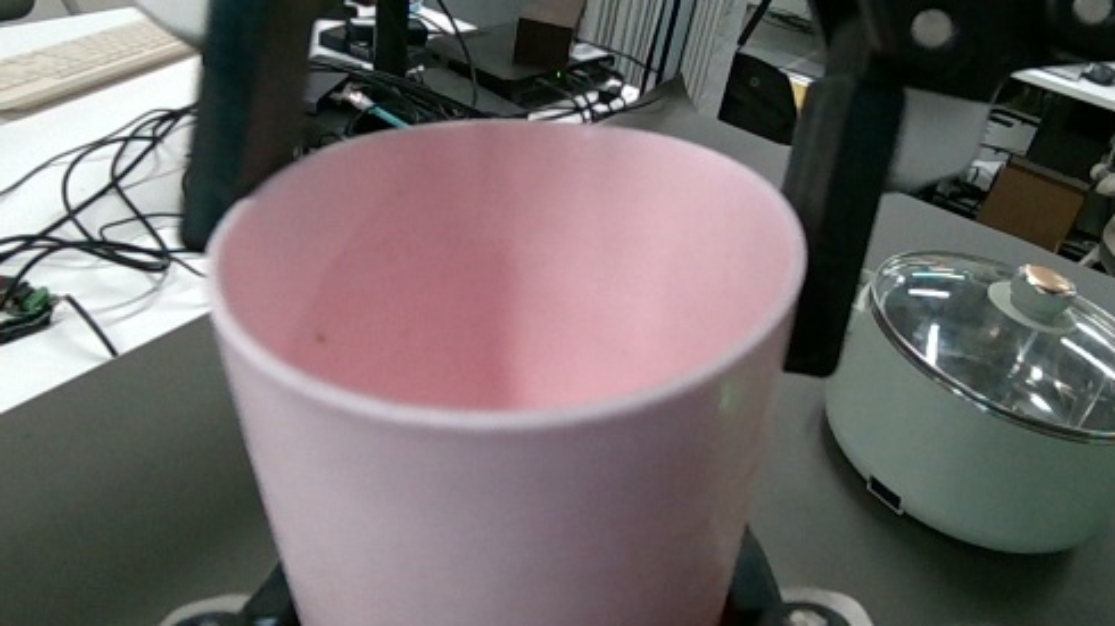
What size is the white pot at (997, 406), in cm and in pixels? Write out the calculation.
Physical size ≈ 25.5 cm
Edges: (890, 262), (1096, 531)
Size in pixels = √((1096 − 890)² + (531 − 262)²) = 339 px
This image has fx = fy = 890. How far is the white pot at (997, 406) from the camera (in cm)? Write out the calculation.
Depth = focal length × physical size / size in pixels = 890 × 25.5 / 339 = 66.9 cm
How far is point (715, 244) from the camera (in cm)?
12.0
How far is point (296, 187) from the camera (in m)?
0.112
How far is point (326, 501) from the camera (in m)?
0.087
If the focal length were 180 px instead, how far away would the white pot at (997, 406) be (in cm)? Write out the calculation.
Depth = focal length × physical size / size in pixels = 180 × 25.5 / 339 = 13.5 cm
